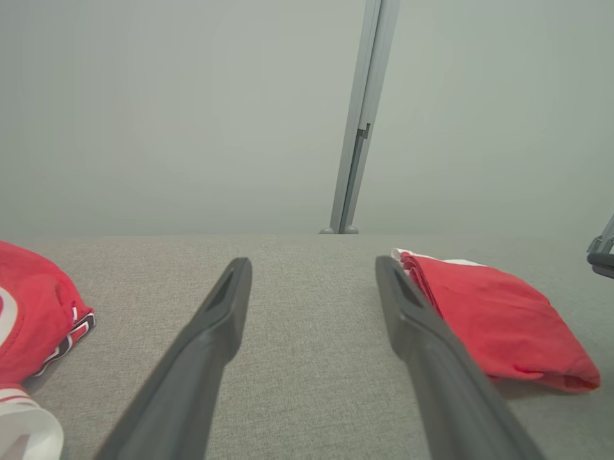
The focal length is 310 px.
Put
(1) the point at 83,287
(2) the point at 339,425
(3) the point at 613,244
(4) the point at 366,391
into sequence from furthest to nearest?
(3) the point at 613,244, (1) the point at 83,287, (4) the point at 366,391, (2) the point at 339,425

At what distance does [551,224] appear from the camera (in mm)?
999

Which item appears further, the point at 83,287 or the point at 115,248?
the point at 115,248

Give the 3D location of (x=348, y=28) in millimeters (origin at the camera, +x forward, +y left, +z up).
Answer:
(609, -83, 401)

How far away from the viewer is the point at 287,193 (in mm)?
745

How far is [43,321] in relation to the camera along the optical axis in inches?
8.95

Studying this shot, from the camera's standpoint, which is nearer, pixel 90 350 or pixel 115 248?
pixel 90 350

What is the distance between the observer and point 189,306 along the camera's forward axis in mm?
300

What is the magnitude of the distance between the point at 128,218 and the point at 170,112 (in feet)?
0.81

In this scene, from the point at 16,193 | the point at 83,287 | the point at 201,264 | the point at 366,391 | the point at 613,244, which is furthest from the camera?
the point at 613,244

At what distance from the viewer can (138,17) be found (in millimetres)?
524

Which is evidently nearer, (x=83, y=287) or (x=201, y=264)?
(x=83, y=287)

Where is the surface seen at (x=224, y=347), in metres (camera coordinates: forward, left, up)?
(0.080, 0.020, -0.029)

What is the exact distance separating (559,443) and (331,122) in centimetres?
62.9

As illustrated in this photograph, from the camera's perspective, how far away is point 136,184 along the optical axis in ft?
2.15

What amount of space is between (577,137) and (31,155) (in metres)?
1.33

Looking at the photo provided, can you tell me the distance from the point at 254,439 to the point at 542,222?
3.729 ft

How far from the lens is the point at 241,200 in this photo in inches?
28.60

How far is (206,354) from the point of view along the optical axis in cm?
7.1

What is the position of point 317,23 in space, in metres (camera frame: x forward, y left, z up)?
(0.593, -0.020, 0.397)

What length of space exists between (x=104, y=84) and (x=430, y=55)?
0.66 m

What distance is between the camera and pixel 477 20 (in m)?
0.65

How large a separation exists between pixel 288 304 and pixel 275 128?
0.46 m
